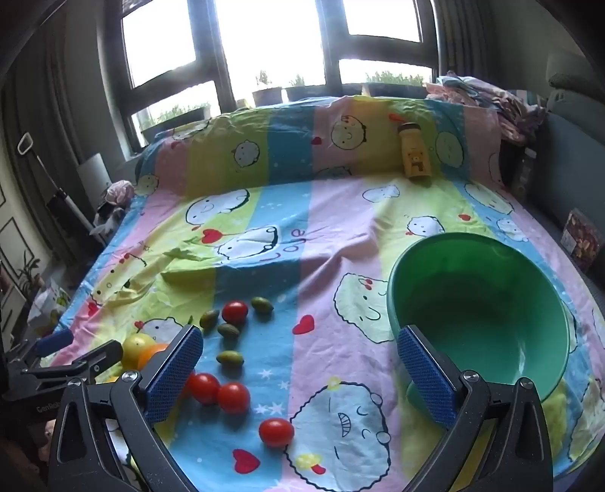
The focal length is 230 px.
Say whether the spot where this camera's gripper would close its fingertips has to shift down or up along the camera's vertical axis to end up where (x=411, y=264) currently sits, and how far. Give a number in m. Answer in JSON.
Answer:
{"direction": "up", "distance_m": 0.031}

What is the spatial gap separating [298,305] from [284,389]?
0.103m

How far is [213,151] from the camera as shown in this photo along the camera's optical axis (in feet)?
1.881

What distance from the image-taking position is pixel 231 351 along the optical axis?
22.8 centimetres

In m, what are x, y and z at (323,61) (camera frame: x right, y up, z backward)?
(0.118, 1.034, -0.893)

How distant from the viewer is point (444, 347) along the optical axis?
0.199 metres

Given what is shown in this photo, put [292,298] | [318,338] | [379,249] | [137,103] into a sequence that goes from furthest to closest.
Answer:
[137,103] → [379,249] → [292,298] → [318,338]

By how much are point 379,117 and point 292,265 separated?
1.559 ft

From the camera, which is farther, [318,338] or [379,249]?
[379,249]

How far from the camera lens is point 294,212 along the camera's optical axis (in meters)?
0.425

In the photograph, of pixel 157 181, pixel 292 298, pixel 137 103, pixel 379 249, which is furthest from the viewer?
pixel 137 103

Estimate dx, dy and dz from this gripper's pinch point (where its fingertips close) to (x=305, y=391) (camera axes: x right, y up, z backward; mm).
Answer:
(4, -89, -66)

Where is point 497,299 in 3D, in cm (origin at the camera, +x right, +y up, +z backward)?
(24.8, -5.1, -21.3)

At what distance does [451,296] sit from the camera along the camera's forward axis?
0.240m

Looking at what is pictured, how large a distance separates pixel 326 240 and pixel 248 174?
0.365 metres

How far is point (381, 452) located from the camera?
120mm

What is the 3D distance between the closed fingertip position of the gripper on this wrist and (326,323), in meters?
0.115

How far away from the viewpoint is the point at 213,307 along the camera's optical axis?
297mm

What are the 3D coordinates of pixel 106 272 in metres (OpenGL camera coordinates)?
(-0.424, -0.029, -0.380)

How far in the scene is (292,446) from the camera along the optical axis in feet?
0.500

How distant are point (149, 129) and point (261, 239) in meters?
1.350

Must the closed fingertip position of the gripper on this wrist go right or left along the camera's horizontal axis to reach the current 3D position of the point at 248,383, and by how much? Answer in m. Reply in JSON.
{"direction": "left", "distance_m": 0.054}

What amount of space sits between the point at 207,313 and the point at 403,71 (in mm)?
1551

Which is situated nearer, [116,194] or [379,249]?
[379,249]

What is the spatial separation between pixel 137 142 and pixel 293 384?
61.15 inches

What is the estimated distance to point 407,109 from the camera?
0.491 meters

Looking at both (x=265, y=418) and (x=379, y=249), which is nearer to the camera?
(x=265, y=418)
